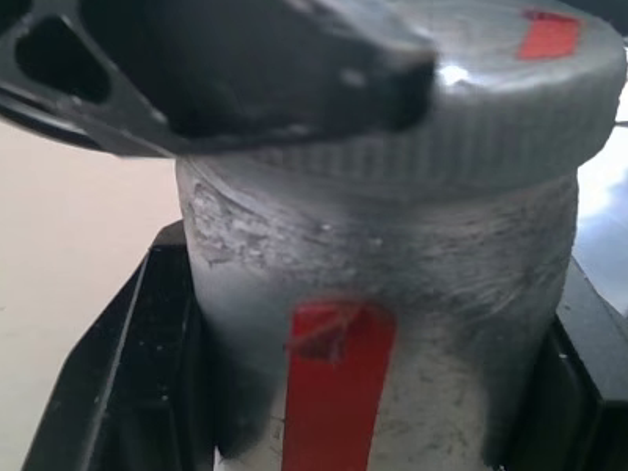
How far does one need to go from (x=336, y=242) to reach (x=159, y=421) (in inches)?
0.94

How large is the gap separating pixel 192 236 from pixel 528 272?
3.3 cm

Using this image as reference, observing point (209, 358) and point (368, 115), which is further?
point (209, 358)

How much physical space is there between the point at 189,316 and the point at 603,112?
0.045 meters

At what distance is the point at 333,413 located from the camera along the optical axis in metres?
0.064

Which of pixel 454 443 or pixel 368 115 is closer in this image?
pixel 368 115

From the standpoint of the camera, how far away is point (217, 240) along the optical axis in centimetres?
6.0

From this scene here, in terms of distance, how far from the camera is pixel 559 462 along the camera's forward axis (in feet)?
0.220

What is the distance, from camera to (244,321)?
6.3 cm

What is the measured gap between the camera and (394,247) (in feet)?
0.180

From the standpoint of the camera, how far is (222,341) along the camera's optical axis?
0.219ft

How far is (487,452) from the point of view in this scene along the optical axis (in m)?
0.074

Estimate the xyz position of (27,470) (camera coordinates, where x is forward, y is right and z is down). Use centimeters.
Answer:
(5.7, -2.7, 2.2)

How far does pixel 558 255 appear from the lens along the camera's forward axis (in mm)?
62

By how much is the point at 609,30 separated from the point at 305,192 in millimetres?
34

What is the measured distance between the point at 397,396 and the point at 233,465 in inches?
1.04

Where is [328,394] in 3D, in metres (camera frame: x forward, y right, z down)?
(0.062, 0.001, 0.016)

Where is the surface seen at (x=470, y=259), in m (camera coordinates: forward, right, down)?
(0.057, 0.014, 0.002)

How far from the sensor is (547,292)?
6.4 cm

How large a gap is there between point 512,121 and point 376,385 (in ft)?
0.092
